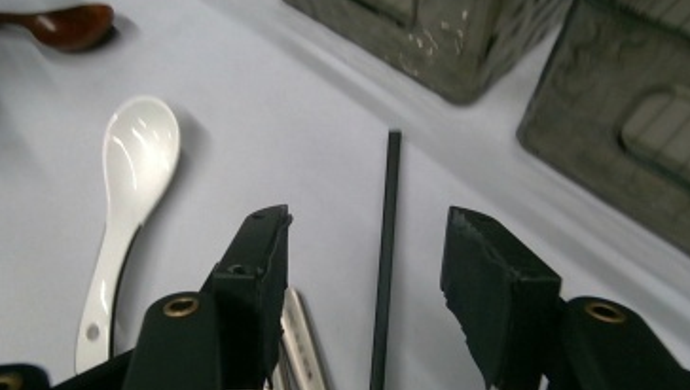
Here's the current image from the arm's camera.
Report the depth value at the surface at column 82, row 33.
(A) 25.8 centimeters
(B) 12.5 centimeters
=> A
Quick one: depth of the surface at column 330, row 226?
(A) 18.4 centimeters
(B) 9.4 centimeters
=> A
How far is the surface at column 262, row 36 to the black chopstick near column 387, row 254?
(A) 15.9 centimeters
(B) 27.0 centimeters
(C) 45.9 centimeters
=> A
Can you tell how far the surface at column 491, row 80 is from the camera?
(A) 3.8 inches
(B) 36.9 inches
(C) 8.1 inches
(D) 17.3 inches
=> C
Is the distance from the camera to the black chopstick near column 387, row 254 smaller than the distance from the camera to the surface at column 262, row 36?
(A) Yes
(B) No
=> A
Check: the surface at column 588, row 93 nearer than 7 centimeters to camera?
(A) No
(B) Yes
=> A
